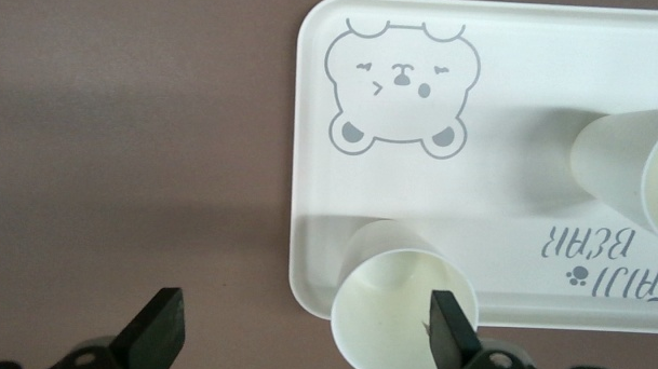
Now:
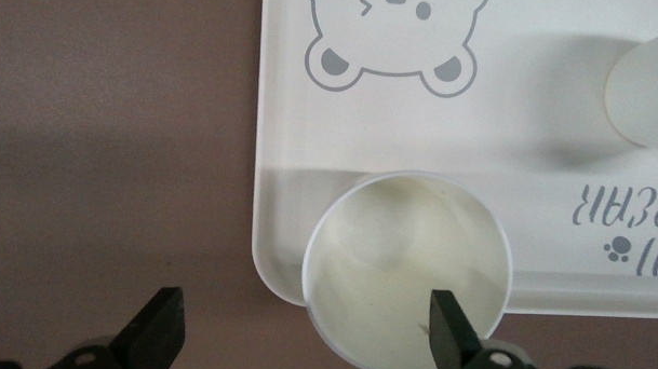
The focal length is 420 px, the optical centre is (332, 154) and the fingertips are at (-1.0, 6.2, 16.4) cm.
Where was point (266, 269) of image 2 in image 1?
[299, 289]
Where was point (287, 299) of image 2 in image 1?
[313, 313]
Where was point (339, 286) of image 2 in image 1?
[355, 309]
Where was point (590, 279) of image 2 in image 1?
[554, 299]
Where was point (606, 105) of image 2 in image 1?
[571, 164]
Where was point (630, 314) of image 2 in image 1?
[587, 327]
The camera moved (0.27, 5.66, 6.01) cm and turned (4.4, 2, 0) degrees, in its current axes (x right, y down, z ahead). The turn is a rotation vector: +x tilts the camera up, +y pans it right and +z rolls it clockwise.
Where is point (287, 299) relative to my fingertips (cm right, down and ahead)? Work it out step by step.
In image 1: (313, 313)
Lens distortion: small
With the camera's turn undone = (313, 313) rotated by (-4.4, -2, 0) degrees = (297, 351)
Parallax in y = 351 − 299 = 52 px
Pixels from centre = 351 − 154 = 197 px
Depth = (focal length × move down − pixels from centre × move ahead) ÷ parallax = (420 × 5.66 − 197 × 6.01) ÷ 52 = (2377.2 − 1183.97) ÷ 52 = 1193.23 ÷ 52 = 22.9 cm
Right of the camera = (x − centre x) × depth ÷ focal length = (287 − 332) × 22.9 ÷ 420 = -2.5 cm
Down from the camera = (y − centre y) × depth ÷ focal length = (299 − 154) × 22.9 ÷ 420 = 7.9 cm
Offset = (right, down, depth) − fingertips = (-2.5, 7.9, 22.9) − (-1.0, 6.2, 16.4) = (-1.5, 1.7, 6.5) cm
Between the fingers? no
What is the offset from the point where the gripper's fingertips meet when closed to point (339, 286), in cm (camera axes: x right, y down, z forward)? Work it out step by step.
In image 1: (355, 309)
Lens distortion: small
With the camera's turn undone = (355, 309) rotated by (-4.4, -2, 0) degrees = (341, 347)
Parallax in y = 347 − 286 = 61 px
Pixels from centre = 347 − 154 = 193 px
Depth = (focal length × move down − pixels from centre × move ahead) ÷ parallax = (420 × 5.66 − 193 × 6.01) ÷ 61 = (2377.2 − 1159.93) ÷ 61 = 1217.27 ÷ 61 = 20.0 cm
Right of the camera = (x − centre x) × depth ÷ focal length = (339 − 332) × 20.0 ÷ 420 = 0.3 cm
Down from the camera = (y − centre y) × depth ÷ focal length = (286 − 154) × 20.0 ÷ 420 = 6.3 cm
Offset = (right, down, depth) − fingertips = (0.3, 6.3, 20.0) − (-1.0, 6.2, 16.4) = (1.3, 0.1, 3.6) cm
Between the fingers? no
